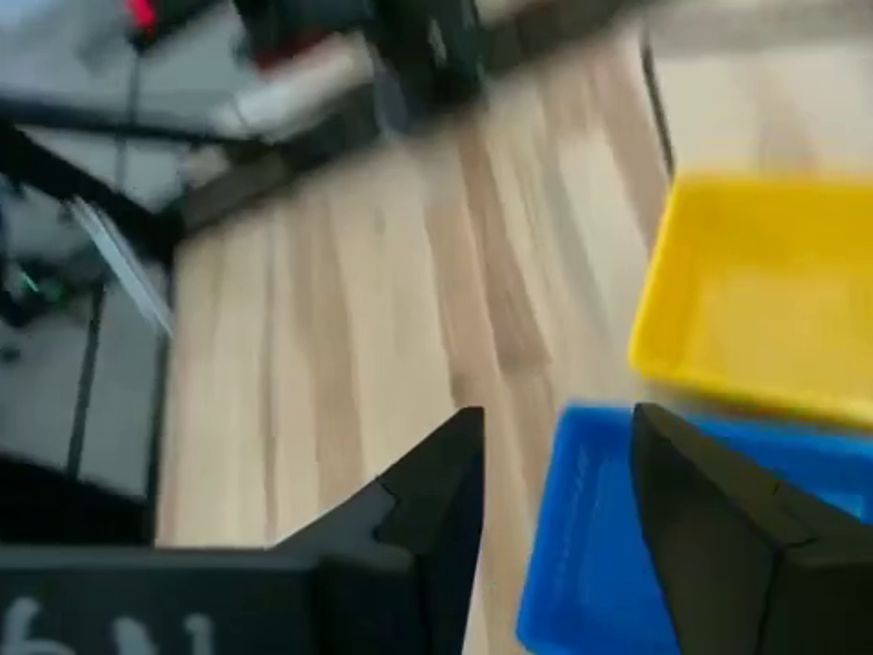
Looking at this frame, should the TCP go left to align with the yellow basket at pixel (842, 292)? (Y/N)
N.
how far do I still have to push forward to be even with the yellow basket
Answer in a sentence.
The axial distance from the jaws to the yellow basket is 19.1 centimeters.
